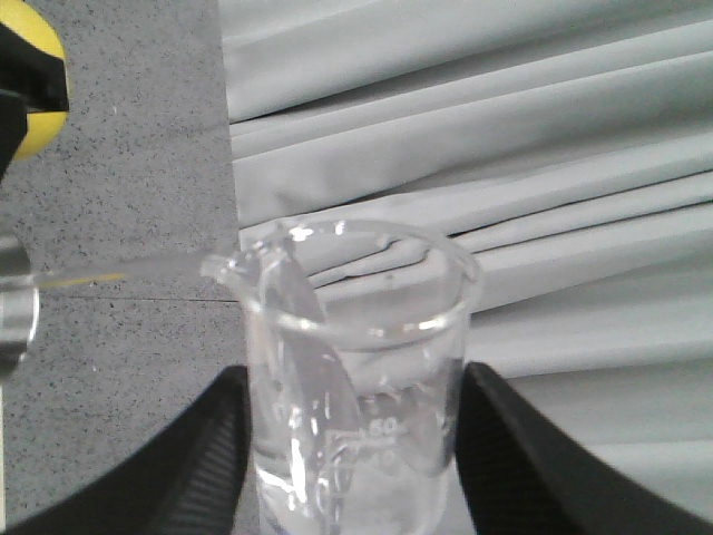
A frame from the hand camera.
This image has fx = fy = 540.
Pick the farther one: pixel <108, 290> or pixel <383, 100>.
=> Seen from the camera, of pixel <108, 290> and pixel <383, 100> the further one is pixel <383, 100>.
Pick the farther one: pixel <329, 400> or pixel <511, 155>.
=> Seen from the camera, of pixel <329, 400> and pixel <511, 155> the further one is pixel <511, 155>.
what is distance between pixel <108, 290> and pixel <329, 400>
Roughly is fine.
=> A straight line from pixel <108, 290> to pixel <329, 400> would be 35 cm long.
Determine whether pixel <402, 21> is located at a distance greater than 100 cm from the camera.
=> No
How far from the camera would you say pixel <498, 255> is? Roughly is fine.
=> The distance from the camera to pixel <498, 255> is 54 cm.
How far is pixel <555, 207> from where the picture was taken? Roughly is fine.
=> In camera coordinates, pixel <555, 207> has a depth of 53 cm.
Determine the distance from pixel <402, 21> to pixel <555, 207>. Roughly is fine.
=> Between pixel <402, 21> and pixel <555, 207>, the distance is 26 cm.
